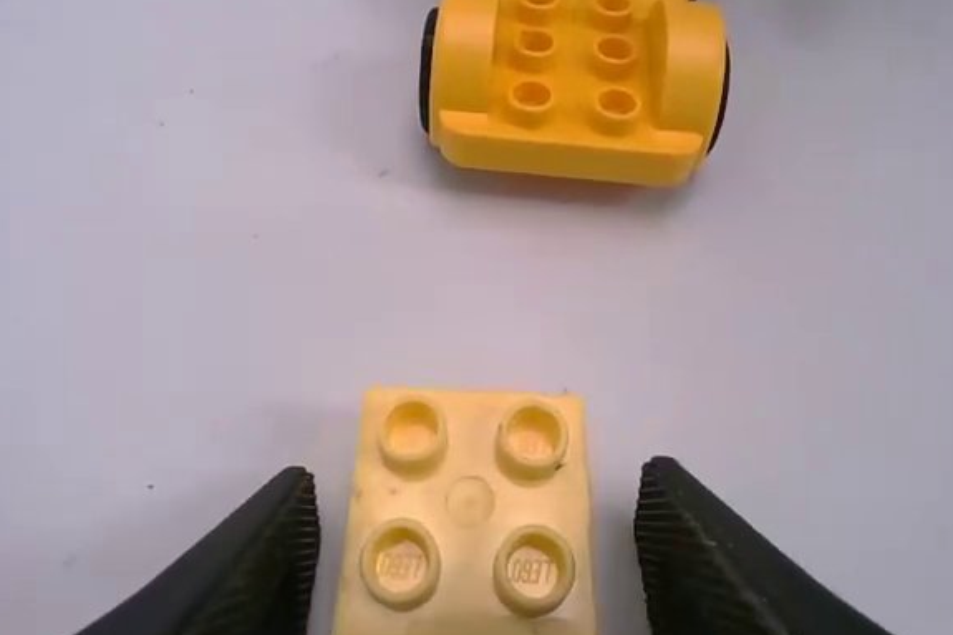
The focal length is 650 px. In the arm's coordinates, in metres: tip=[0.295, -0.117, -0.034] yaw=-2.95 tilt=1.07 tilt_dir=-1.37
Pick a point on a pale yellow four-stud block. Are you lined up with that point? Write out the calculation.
Pale yellow four-stud block: pixel (471, 498)
Going straight down, the gripper lands at: (478, 499)
Gap right in the image ≈ -0.001 m
Gap up in the image ≈ -0.004 m
Image right, in the arm's axes = (cos(yaw), sin(yaw)) = (cos(-2.95), sin(-2.95)) = (-0.982, -0.190)
Image up, in the arm's axes = (-sin(yaw), cos(yaw)) = (0.190, -0.982)
Move = gap right × image right + gap up × image up = -0.001 × (-0.982, -0.190) + (-0.004) × (0.190, -0.982) = (0.000, 0.004) m
New position = tip + move = (0.295, -0.117) + (0.000, 0.004) = (0.295, -0.113) m
Distance to move = √(0.000² + 0.004²) = 0.004 m
Lined up (within 0.02 m)? 0.004 < 0.02, so yes
